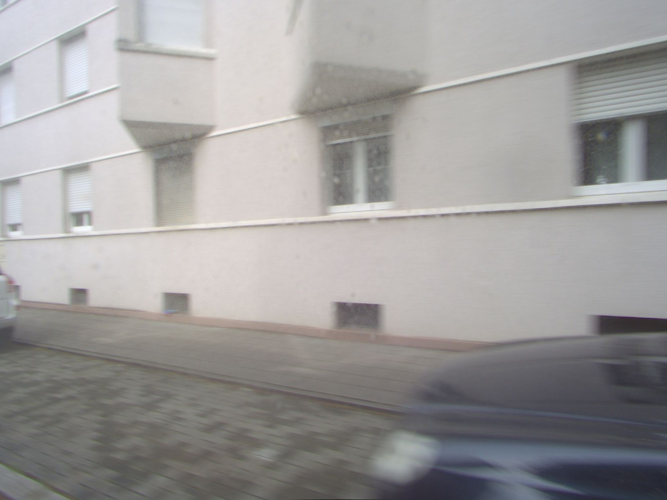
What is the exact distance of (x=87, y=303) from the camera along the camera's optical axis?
9.96 metres

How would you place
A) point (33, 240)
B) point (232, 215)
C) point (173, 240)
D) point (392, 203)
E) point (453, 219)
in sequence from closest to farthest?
point (453, 219)
point (392, 203)
point (232, 215)
point (173, 240)
point (33, 240)

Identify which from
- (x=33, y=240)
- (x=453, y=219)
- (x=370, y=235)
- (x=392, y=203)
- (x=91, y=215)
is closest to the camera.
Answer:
(x=453, y=219)

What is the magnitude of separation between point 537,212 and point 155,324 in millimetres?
6859

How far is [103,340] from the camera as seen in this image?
682cm

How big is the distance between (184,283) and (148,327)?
0.99 metres

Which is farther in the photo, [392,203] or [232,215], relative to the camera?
[232,215]

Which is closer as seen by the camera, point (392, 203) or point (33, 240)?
point (392, 203)

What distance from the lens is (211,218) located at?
7594mm

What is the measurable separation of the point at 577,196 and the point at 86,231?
9.84 meters

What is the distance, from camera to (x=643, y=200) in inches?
172

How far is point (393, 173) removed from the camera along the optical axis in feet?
19.0

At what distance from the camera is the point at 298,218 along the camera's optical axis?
663cm

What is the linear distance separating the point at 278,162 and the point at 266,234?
1174 millimetres

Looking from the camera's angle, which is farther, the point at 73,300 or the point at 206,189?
the point at 73,300

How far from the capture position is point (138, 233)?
867cm

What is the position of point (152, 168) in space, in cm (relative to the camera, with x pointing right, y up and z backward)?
(-370, 161, -844)

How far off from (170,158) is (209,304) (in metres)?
3.02

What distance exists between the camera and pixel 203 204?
772 cm

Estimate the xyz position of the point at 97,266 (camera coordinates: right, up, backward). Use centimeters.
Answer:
(-540, -36, -943)

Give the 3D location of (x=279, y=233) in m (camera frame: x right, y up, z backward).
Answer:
(-0.91, 0.27, -6.82)

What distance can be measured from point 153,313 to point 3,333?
2.35 meters

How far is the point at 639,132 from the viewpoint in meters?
4.56
